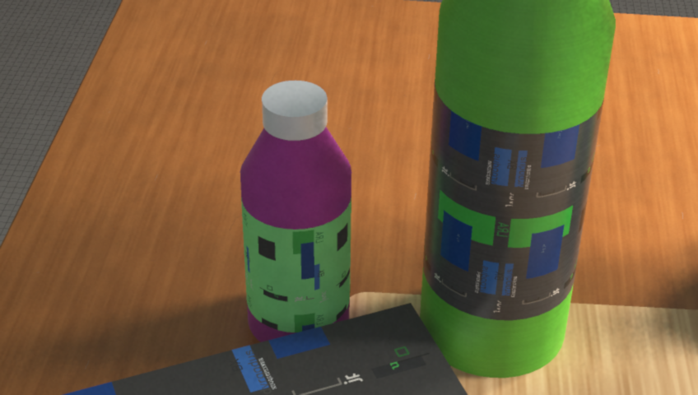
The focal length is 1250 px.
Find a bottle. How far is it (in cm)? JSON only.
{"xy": [295, 216], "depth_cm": 58.4}
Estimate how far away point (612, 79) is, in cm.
84.6
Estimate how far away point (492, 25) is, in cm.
51.4
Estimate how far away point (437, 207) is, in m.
0.589
